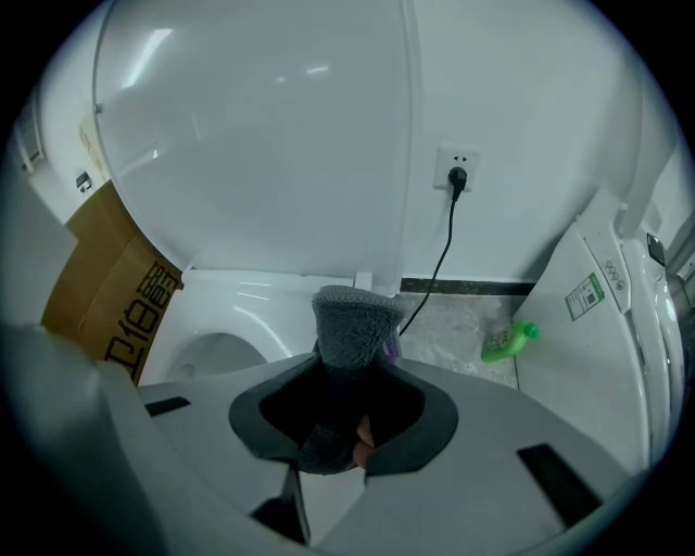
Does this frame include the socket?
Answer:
Yes.
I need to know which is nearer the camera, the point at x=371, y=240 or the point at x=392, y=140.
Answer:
point at x=392, y=140
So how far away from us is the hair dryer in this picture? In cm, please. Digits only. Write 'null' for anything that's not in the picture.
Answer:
null
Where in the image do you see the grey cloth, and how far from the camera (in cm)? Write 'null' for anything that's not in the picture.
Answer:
x=353, y=321, 8.5 centimetres
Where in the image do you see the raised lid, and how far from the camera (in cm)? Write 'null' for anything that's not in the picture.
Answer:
x=261, y=141, 7.2 centimetres
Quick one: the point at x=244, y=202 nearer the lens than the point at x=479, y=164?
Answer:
Yes.
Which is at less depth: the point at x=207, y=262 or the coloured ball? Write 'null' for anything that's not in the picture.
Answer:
null
